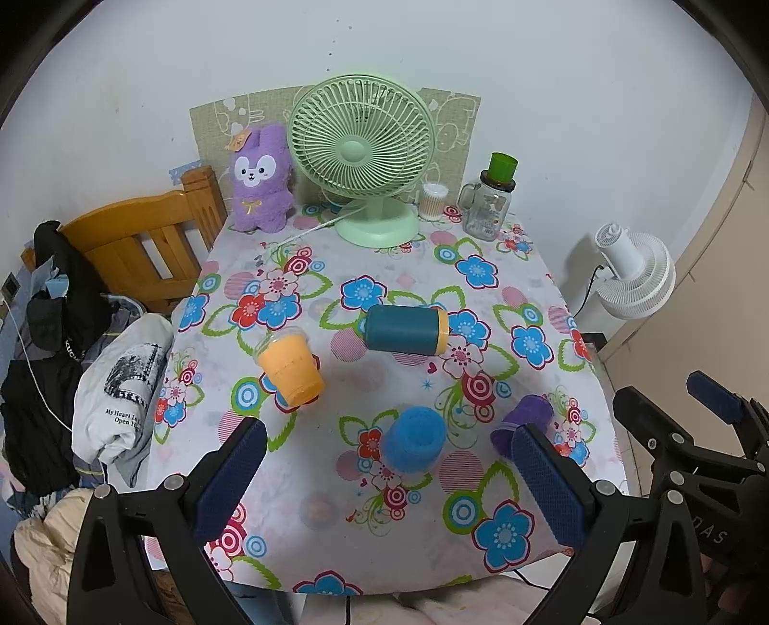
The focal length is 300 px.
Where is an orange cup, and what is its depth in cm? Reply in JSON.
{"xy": [289, 368], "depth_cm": 33.7}
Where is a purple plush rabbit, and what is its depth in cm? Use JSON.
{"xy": [262, 181], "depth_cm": 47.8}
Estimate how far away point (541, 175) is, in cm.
59.3
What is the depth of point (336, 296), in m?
0.475
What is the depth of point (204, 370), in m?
0.381
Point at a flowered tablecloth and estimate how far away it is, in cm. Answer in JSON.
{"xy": [337, 518], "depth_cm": 29.3}
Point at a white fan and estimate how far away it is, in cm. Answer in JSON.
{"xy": [634, 271], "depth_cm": 59.7}
